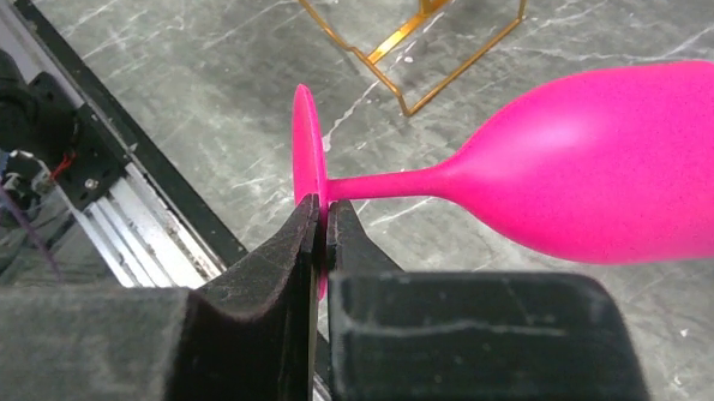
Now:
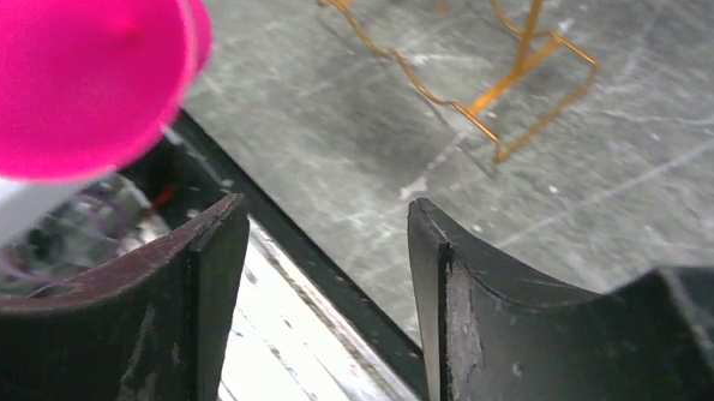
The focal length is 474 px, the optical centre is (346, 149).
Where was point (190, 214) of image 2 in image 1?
[88, 184]
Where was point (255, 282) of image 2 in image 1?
[152, 254]
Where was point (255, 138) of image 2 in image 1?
[157, 97]
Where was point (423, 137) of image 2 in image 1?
[330, 89]
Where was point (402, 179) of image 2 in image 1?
hidden
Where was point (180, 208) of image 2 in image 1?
[79, 177]
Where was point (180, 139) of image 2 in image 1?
[84, 101]
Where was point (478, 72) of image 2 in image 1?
[397, 9]
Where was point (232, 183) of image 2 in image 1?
[136, 147]
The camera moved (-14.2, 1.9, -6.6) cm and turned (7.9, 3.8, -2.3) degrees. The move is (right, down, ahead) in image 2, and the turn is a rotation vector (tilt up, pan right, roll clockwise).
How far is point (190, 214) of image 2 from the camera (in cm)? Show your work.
Match in image 1: (88, 184)
Lens distortion: small
Corrected for the turn = (88, 184) rotated by (-7.9, -3.8, 2.3) degrees = (38, 242)
Disparity in x = 38 − 190 = -152 px
Pixels from centre = 38 − 346 = -308 px
Depth = (focal length × move right − pixels from centre × move ahead) ÷ disparity = (474 × (-14.2) − (-308) × (-6.6)) ÷ (-152) = (-6730.8 − 2032.8) ÷ (-152) = -8763.6 ÷ (-152) = 57.7 cm
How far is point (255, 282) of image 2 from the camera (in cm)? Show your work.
Match in image 1: (152, 254)
Lens distortion: small
Corrected for the turn = (152, 254) rotated by (-7.9, -3.8, 2.3) degrees = (99, 320)
Disparity in x = 99 − 255 = -156 px
Pixels from centre = 99 − 346 = -247 px
Depth = (focal length × move right − pixels from centre × move ahead) ÷ disparity = (474 × (-14.2) − (-247) × (-6.6)) ÷ (-156) = (-6730.8 − 1630.2) ÷ (-156) = -8361 ÷ (-156) = 53.6 cm
